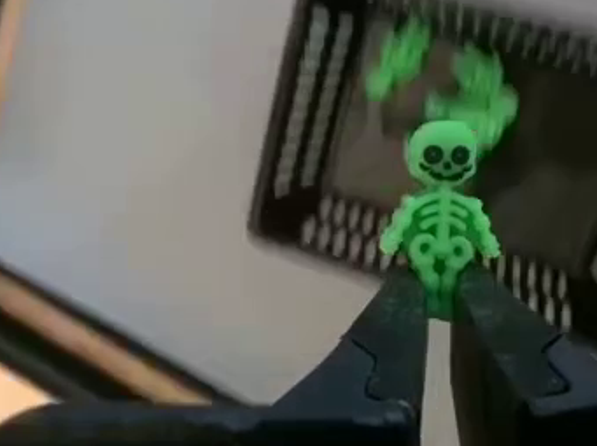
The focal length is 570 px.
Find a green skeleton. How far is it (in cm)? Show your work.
Position in the image: (440, 229)
Edges: (384, 232), (481, 211)
Span in pixels = sqrt((481 - 384)^2 + (232 - 211)^2) = 99 px
Physical span ≈ 1.8 cm
Depth = focal length * physical span / span in pixels = 570 * 1.8 / 99 = 10.4 cm
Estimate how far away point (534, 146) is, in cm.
24.5
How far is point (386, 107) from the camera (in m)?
0.253
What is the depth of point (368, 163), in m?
0.260
